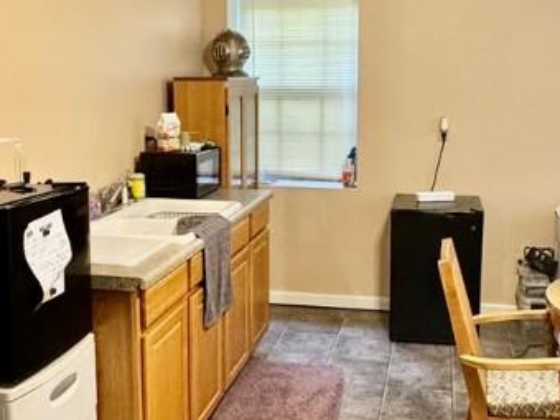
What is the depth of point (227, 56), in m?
4.891
